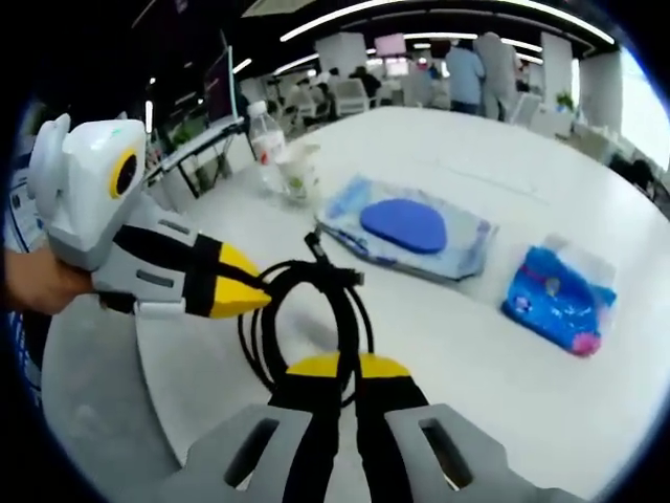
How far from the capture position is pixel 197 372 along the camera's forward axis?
17.1cm

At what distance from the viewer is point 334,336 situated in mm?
183

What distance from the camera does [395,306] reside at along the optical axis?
19.3cm

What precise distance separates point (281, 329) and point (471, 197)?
1.000ft

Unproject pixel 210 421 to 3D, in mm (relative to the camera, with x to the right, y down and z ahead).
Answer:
(-124, 154, 133)

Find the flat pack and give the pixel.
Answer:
[406, 230]

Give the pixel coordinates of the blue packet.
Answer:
(559, 299)

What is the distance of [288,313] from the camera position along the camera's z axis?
208mm

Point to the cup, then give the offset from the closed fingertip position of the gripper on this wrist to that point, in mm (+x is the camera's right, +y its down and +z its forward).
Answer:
(300, 173), offset (-74, -172, 172)

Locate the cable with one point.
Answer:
(304,314)

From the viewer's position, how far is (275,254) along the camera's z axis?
27.5cm

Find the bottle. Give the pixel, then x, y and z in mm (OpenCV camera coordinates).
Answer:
[267, 136], at (-130, -199, 320)

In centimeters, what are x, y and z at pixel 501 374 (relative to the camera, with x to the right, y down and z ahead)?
(12.5, 9.5, 12.4)

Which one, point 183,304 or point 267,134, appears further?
point 267,134

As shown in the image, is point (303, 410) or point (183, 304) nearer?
point (303, 410)

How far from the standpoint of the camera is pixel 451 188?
12.07 inches

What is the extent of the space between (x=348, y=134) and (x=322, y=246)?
19.10 inches

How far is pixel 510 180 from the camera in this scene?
300mm

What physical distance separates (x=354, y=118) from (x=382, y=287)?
31.80 inches

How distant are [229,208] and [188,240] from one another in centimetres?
31.6

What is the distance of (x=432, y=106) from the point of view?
2.477 meters

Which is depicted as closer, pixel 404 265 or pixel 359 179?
pixel 404 265
